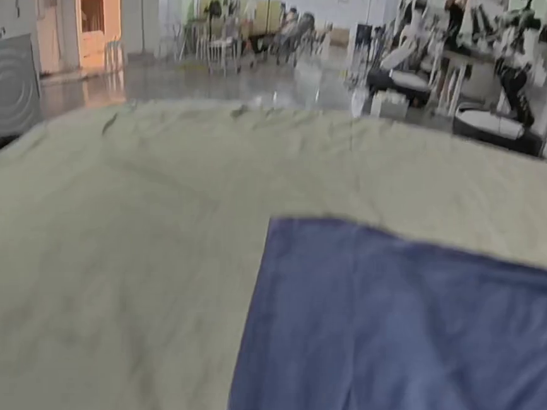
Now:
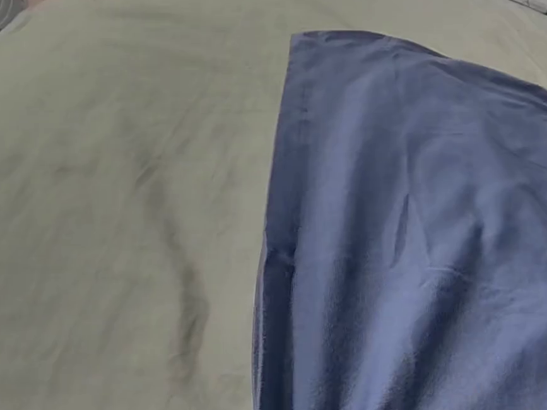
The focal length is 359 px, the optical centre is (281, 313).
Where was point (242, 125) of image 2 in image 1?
[219, 320]
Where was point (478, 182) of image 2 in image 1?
[411, 375]
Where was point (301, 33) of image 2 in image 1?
[278, 218]
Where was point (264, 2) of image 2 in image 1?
[251, 171]
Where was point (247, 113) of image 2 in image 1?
[223, 307]
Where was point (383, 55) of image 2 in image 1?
[346, 243]
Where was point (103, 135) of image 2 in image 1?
[103, 310]
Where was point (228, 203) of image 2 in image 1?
[203, 398]
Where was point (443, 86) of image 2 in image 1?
[395, 273]
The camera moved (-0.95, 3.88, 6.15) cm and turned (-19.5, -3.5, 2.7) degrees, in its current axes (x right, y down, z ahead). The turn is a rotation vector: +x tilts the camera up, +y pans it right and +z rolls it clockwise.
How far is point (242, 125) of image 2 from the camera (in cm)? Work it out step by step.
Match in image 1: (219, 320)
Lens distortion: too large to triangulate
Depth ≈ 23.1 cm
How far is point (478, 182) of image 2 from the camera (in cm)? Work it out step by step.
Match in image 1: (411, 375)
Lens distortion: too large to triangulate
Depth ≈ 20.9 cm
